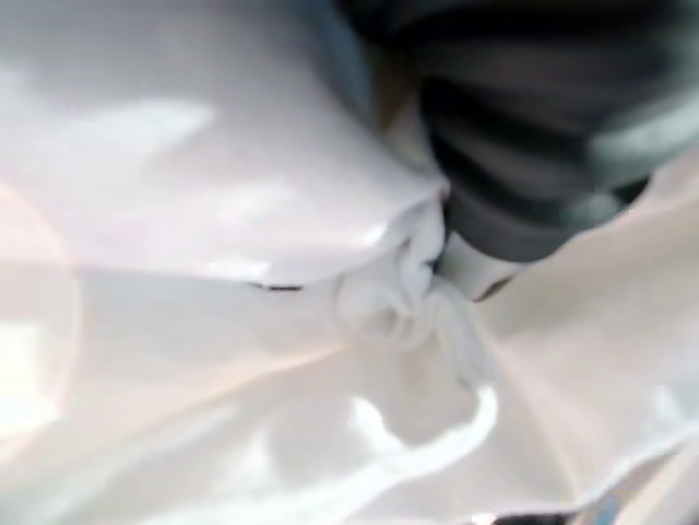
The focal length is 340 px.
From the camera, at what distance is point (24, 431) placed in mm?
104

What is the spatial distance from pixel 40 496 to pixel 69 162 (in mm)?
104

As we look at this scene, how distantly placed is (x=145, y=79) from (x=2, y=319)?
0.261ft

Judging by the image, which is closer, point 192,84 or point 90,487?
point 192,84

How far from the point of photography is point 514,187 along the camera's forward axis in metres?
0.073

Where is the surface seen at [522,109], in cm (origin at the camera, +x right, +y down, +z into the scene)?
(3.0, -3.1, 6.3)

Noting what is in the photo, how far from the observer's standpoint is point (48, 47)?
0.071m

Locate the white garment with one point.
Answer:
(274, 362)

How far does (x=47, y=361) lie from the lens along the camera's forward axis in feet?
0.341

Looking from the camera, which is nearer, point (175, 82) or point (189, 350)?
point (175, 82)

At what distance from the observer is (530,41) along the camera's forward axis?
54 millimetres

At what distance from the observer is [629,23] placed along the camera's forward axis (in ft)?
0.156

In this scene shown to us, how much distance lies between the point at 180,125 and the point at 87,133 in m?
0.020

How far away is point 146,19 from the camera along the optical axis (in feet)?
0.245

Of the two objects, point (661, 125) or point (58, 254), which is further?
point (58, 254)

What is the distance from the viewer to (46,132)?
7.5 centimetres

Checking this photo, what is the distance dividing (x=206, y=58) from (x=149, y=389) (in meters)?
0.099

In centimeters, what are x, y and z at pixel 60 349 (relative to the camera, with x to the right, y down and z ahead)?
(-9.1, 2.1, 10.5)
